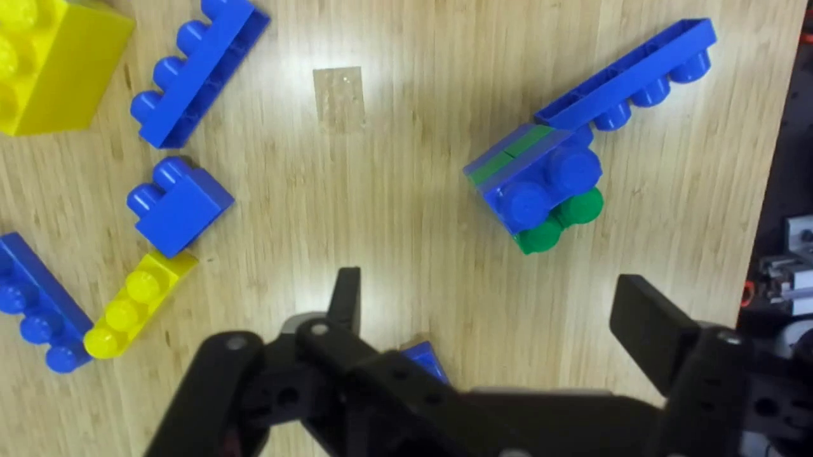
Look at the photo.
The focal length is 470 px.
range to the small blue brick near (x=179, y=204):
35.9 centimeters
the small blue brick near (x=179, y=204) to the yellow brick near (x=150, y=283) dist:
6.4 centimeters
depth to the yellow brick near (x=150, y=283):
35.3 centimeters
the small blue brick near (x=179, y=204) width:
6.9 centimeters
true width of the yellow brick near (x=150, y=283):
3.0 centimeters
